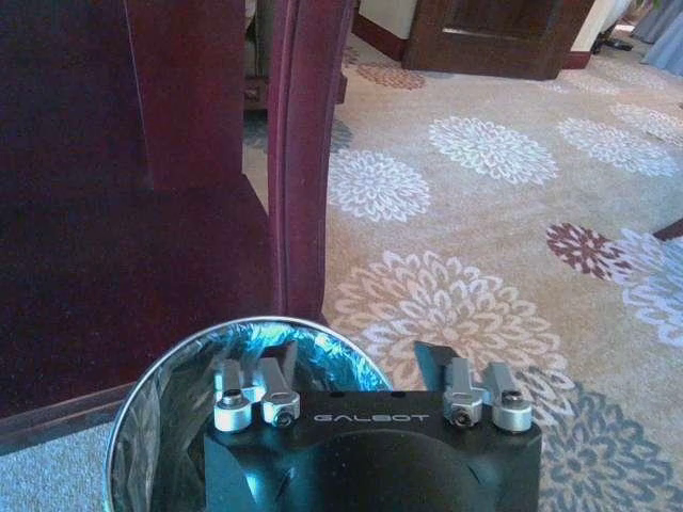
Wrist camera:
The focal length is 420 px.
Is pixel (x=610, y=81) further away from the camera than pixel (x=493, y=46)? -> Yes
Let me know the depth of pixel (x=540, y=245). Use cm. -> About 100.9 cm
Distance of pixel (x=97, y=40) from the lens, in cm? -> About 62.3 cm
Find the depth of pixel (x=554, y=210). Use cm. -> About 114.7 cm
